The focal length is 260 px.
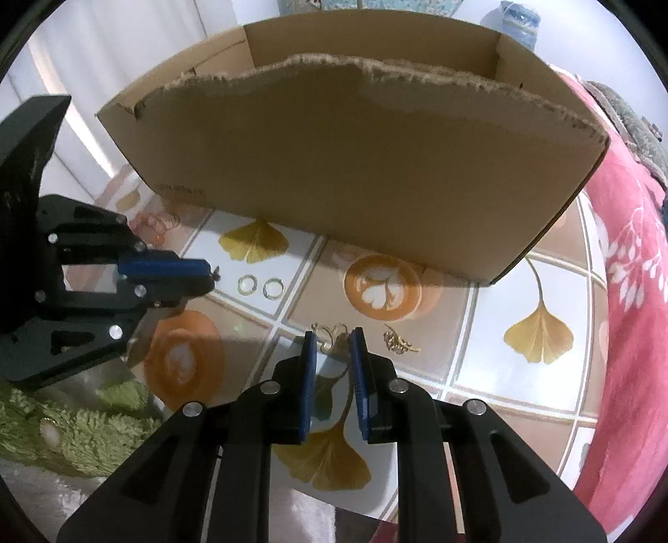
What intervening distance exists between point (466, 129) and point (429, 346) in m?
0.104

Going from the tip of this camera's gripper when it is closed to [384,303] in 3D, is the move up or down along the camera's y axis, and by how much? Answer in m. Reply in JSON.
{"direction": "up", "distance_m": 0.022}

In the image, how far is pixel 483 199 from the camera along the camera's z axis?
0.271 feet

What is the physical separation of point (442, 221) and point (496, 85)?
0.067 metres

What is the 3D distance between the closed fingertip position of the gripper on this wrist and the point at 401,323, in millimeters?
38

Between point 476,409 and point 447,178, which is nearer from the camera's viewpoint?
point 476,409

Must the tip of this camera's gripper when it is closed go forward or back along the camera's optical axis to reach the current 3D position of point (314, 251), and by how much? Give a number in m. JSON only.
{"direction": "forward", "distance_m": 0.027}

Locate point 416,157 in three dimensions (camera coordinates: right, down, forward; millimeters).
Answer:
(30, -42, 80)

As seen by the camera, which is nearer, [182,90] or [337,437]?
[182,90]

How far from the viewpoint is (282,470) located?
102 millimetres

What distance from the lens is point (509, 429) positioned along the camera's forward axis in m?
0.051

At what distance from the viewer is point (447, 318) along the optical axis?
5.10 inches

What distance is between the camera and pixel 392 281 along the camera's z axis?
0.143 metres

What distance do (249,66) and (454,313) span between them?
1.161ft

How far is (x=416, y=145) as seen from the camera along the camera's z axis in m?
0.075

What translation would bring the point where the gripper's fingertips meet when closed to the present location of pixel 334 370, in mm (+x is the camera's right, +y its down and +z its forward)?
(1, 11, -5)

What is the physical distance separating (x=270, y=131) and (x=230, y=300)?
9.9 cm

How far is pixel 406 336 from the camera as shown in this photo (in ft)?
0.420

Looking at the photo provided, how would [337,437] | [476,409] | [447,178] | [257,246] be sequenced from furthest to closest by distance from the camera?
[257,246]
[337,437]
[447,178]
[476,409]

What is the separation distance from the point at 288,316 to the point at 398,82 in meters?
0.122

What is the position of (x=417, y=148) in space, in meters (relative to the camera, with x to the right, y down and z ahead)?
(0.029, -0.043, 0.076)

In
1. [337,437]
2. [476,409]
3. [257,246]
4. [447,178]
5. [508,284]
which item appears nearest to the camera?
[476,409]

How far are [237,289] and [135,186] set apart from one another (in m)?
0.222

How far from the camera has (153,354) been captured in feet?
0.443

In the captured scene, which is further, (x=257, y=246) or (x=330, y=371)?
(x=257, y=246)

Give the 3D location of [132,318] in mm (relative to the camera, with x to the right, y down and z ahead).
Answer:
(-99, 21, 99)

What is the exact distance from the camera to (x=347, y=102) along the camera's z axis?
0.069 meters
